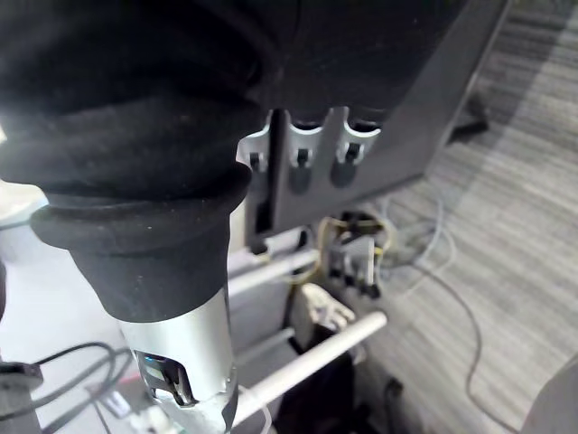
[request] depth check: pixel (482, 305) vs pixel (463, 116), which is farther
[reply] pixel (482, 305)
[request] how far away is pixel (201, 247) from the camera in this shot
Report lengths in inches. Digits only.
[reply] 2.4
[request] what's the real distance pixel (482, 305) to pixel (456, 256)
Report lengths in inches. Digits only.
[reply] 5.4
